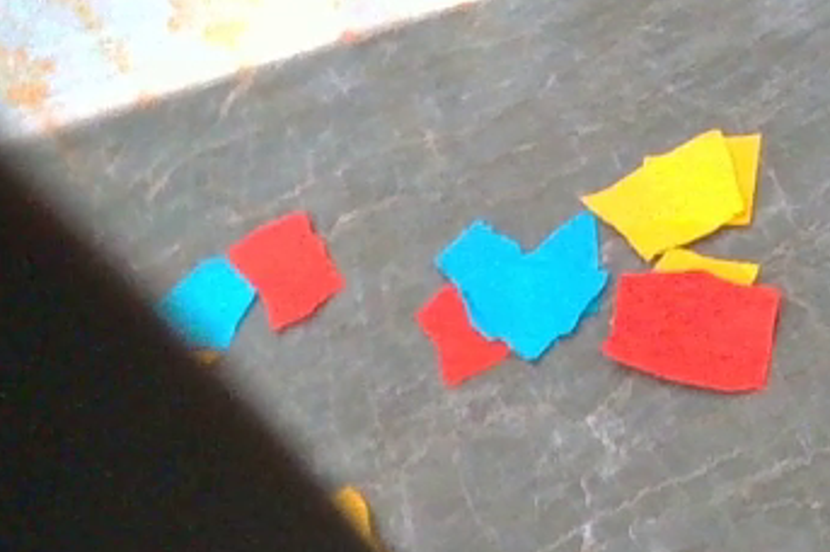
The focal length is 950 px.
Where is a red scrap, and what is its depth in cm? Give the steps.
Location: (686, 328)
Edge pixels: (613, 311), (769, 344)
Size in pixels = sqrt((769 - 613)^2 + (344 - 311)^2) = 159 px
Actual size: about 6.2 cm
Depth = focal length * actual size / size in pixels = 950 * 6.2 / 159 = 37.0 cm
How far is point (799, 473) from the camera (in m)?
0.312
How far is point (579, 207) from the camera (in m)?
0.414
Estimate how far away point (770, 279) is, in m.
0.360
